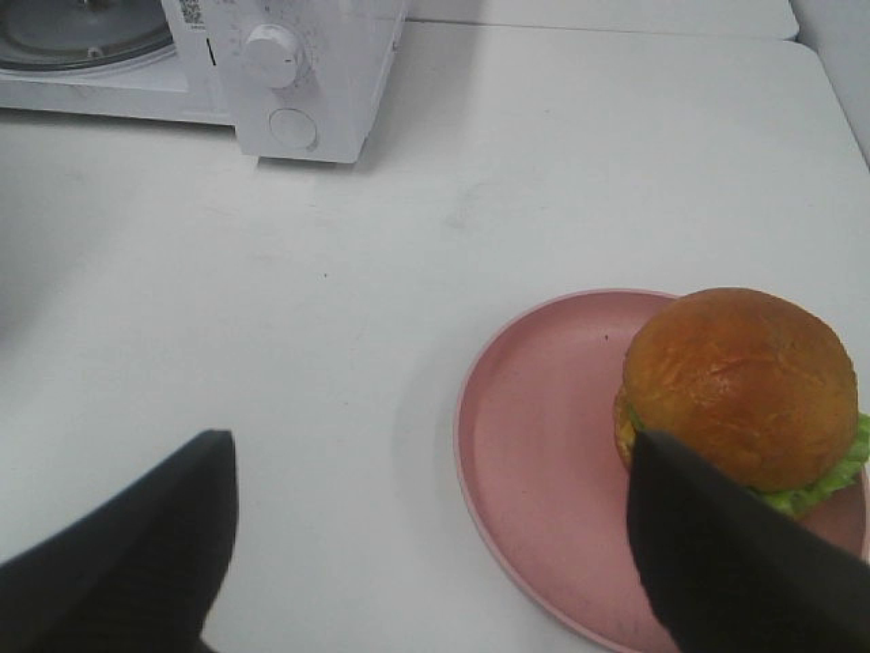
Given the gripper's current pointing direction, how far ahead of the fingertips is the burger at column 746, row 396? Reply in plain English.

Along the tool axis, the burger at column 746, row 396 sits beyond the tool tip by 0.157 m.

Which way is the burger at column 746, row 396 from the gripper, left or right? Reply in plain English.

In the photo, the burger at column 746, row 396 is found to the right of the gripper.

